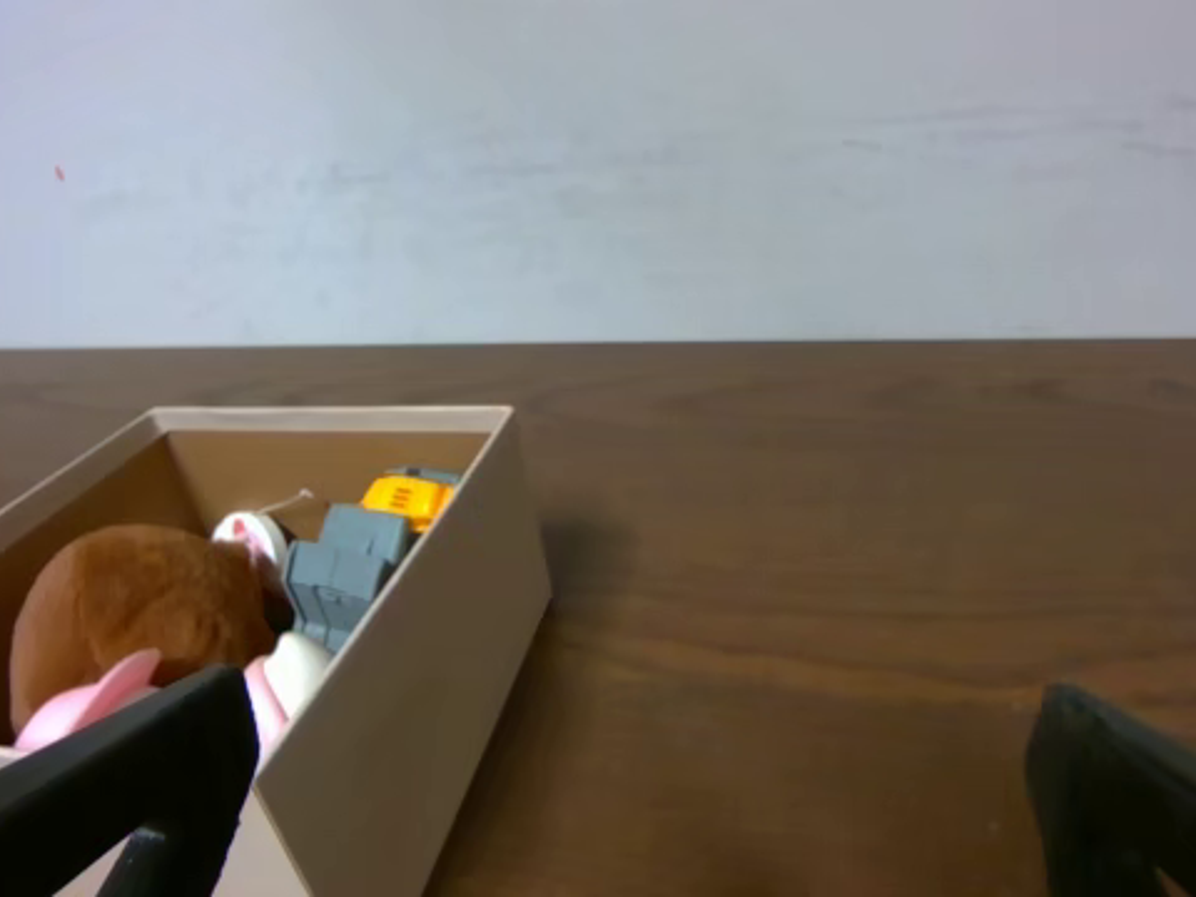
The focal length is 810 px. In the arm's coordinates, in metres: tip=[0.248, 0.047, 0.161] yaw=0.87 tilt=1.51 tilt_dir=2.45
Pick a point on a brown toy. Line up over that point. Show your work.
Brown toy: at (148, 586)
Going straight down, the gripper lands: below the picture
Gap right in the picture ≈ -0.191 m
Gap up in the picture ≈ 0.161 m
Picture right, in the arm's axes = (cos(yaw), sin(yaw)) = (cos(0.87), sin(0.87)) = (0.645, 0.764)
Picture up, in the arm's axes = (-sin(yaw), cos(yaw)) = (-0.764, 0.645)
Move = gap right × picture right + gap up × picture up = -0.191 × (0.645, 0.764) + 0.161 × (-0.764, 0.645) = (-0.246, -0.042) m
New position = tip + move = (0.248, 0.047) + (-0.246, -0.042) = (0.002, 0.005) m
Distance to move = √((-0.246)² + (-0.042)²) = 0.250 m
Already lined up (within 0.02 m)? 0.250 ≥ 0.02, so no
